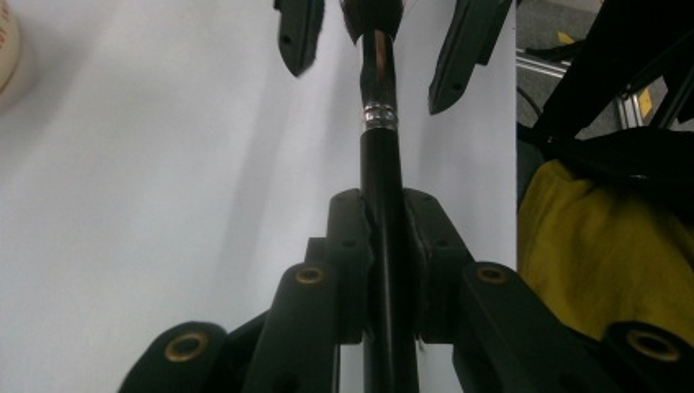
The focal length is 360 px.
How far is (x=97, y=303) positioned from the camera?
143 millimetres

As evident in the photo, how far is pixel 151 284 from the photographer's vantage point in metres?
0.150

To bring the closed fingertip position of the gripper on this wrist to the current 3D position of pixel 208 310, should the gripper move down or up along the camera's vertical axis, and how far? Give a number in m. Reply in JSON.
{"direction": "down", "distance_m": 0.041}

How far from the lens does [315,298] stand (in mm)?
63

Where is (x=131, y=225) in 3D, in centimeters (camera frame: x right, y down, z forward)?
(-9.6, 1.3, 15.8)

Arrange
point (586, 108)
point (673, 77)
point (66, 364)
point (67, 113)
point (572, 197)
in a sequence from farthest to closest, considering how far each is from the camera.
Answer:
point (673, 77) > point (586, 108) > point (572, 197) > point (67, 113) > point (66, 364)

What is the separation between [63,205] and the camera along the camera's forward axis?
15.6 centimetres

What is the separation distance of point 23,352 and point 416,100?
0.217m

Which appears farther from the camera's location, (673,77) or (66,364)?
(673,77)

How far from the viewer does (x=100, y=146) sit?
0.557ft

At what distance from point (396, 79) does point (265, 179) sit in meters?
0.104

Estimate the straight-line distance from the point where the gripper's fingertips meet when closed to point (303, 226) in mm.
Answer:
66

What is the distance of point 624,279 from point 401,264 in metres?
0.232

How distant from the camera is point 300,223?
17.2cm

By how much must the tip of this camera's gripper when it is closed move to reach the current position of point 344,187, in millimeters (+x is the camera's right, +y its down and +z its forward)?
(-11, -12, 70)

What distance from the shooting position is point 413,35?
237 millimetres

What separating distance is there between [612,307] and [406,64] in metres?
0.208

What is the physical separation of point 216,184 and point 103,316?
2.82 inches

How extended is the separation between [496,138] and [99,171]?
213 millimetres

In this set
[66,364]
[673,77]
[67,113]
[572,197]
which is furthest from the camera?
[673,77]

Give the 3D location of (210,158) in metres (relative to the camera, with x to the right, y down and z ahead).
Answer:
(-0.068, -0.019, 0.177)

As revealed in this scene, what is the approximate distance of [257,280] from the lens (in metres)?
0.158

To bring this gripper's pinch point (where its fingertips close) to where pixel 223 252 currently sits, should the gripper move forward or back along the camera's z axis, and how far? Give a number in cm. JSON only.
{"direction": "forward", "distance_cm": 4.7}

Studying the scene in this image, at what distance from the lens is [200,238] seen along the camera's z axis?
0.161 metres

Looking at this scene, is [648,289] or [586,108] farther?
[586,108]

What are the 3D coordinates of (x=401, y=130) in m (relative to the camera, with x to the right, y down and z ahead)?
(0.031, -0.038, 0.204)

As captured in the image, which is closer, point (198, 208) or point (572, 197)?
point (198, 208)
